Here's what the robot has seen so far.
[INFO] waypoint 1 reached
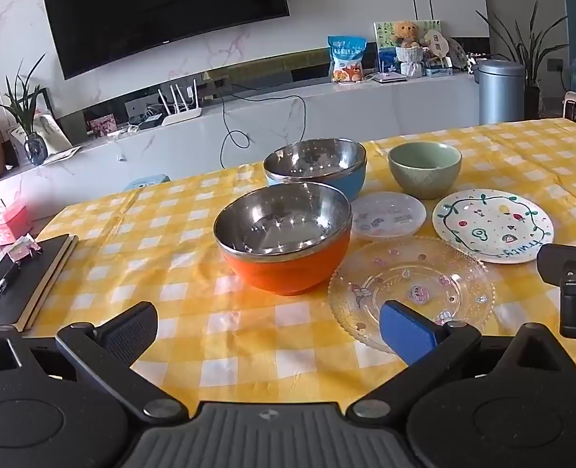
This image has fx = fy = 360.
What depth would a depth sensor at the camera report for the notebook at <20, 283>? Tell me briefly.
Close to 38.1 centimeters.
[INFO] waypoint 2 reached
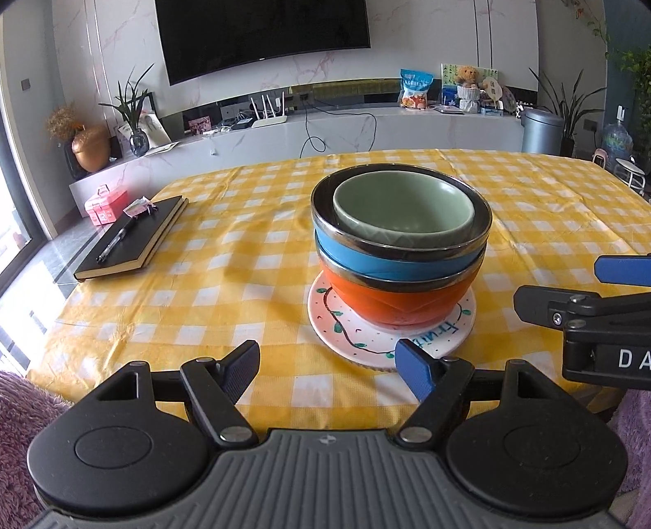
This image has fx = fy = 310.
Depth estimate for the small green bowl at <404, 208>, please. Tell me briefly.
Depth: 23.6 centimeters.
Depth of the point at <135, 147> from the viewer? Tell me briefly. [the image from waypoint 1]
Estimated at 157.6 centimeters.
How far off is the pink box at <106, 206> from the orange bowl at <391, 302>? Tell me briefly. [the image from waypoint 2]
That's roughly 197.8 centimeters.
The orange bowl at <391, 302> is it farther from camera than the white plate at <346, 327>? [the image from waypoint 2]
No.
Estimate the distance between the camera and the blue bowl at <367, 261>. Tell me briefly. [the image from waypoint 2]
That's 17.3 centimeters.
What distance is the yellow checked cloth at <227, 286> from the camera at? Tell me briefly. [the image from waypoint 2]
Looks like 32.3 centimeters.
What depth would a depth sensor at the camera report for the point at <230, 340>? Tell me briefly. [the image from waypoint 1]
Looks like 29.8 centimeters.
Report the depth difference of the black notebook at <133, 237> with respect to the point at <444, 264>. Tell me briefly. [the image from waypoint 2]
The black notebook at <133, 237> is farther by 24.7 centimeters.
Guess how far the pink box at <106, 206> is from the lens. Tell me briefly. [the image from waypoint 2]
Approximately 152.6 centimeters.
